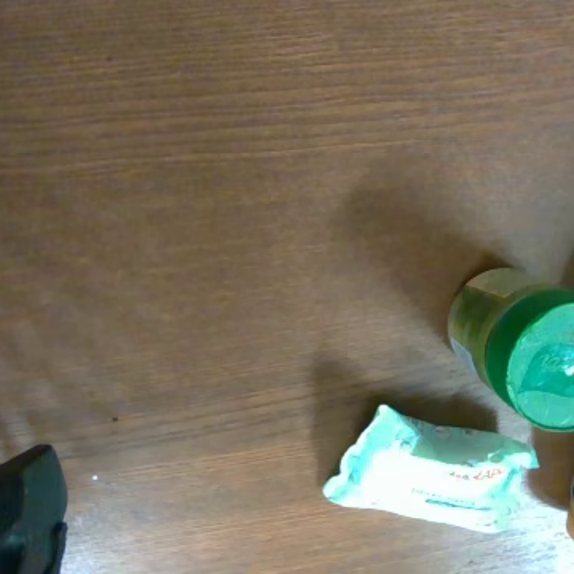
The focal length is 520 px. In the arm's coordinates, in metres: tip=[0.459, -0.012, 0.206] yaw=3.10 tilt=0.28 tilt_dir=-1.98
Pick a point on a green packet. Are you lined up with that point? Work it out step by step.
Green packet: pixel (434, 472)
Where the gripper would land: (285, 276)
Gap right in the image ≈ 0.085 m
Gap up in the image ≈ -0.111 m
Image right, in the arm's axes = (cos(yaw), sin(yaw)) = (cos(3.10), sin(3.10)) = (-0.999, 0.042)
Image up, in the arm's axes = (-sin(yaw), cos(yaw)) = (-0.042, -0.999)
Move = gap right × image right + gap up × image up = 0.085 × (-0.999, 0.042) + (-0.111) × (-0.042, -0.999) = (-0.080, 0.114) m
Goal = tip + move = (0.459, -0.012) + (-0.080, 0.114) = (0.379, 0.102) m
Length of the move = √((-0.080)² + 0.114²) = 0.139 m
Lined up (within 0.02 m)? 0.139 ≥ 0.02, so no
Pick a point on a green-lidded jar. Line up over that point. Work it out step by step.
Green-lidded jar: pixel (542, 343)
Where the gripper would land: (285, 276)
Gap right in the image ≈ 0.116 m
Gap up in the image ≈ -0.019 m
Image right, in the arm's axes = (cos(yaw), sin(yaw)) = (cos(3.10), sin(3.10)) = (-0.999, 0.042)
Image up, in the arm's axes = (-sin(yaw), cos(yaw)) = (-0.042, -0.999)
Move = gap right × image right + gap up × image up = 0.116 × (-0.999, 0.042) + (-0.019) × (-0.042, -0.999) = (-0.115, 0.024) m
Goal = tip + move = (0.459, -0.012) + (-0.115, 0.024) = (0.344, 0.012) m
Length of the move = √((-0.115)² + 0.024²) = 0.117 m
Lined up before the move (within 0.02 m)? 0.117 ≥ 0.02, so no
